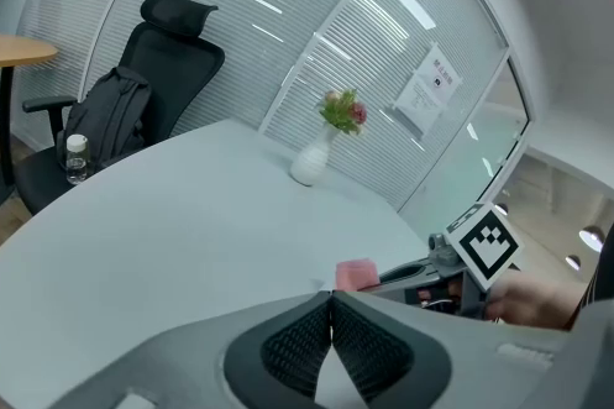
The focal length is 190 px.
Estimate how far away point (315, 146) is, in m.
0.56
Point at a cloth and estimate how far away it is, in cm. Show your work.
Location: (356, 272)
Edges: (335, 274), (378, 274)
Apparent size = 378 − 335 = 43 px
True size ≈ 5.5 cm
Depth = focal length × true size ÷ apparent size = 190 × 5.5 ÷ 43 = 24.3 cm
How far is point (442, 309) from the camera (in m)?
0.18
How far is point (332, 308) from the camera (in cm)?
9.9
